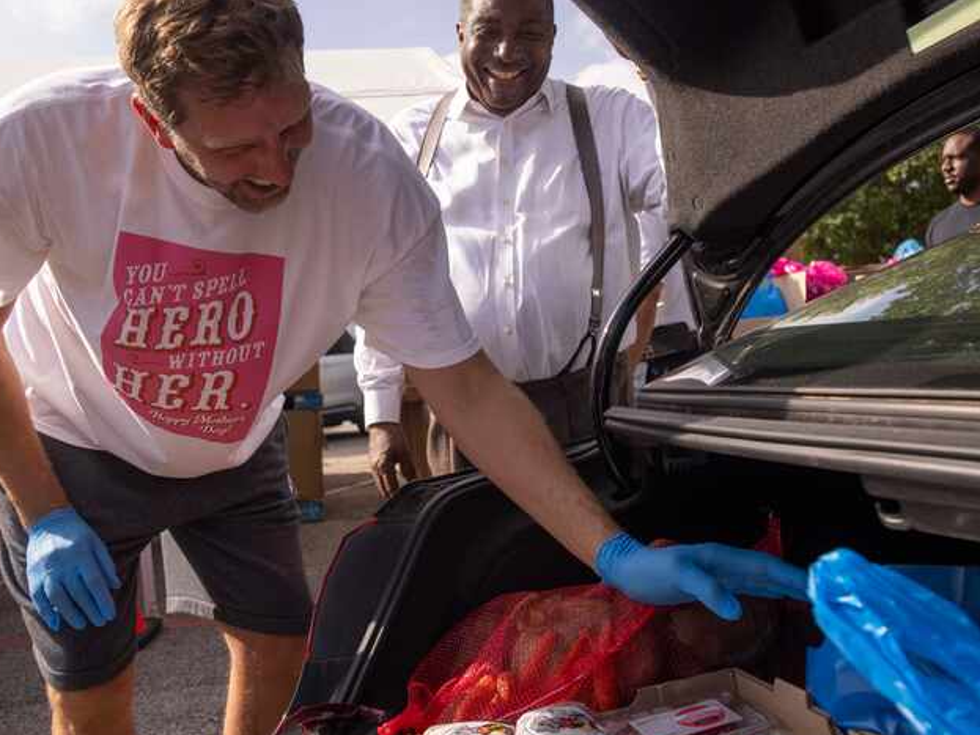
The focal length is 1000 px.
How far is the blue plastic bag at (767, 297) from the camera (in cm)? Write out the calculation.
Edge pixels: (742, 310), (788, 310)
Actual span ~ 18.4 cm
Span in pixels = 788 - 742 = 46 px
Depth = focal length * actual span / span in pixels = 1000 * 18.4 / 46 = 400.0 cm
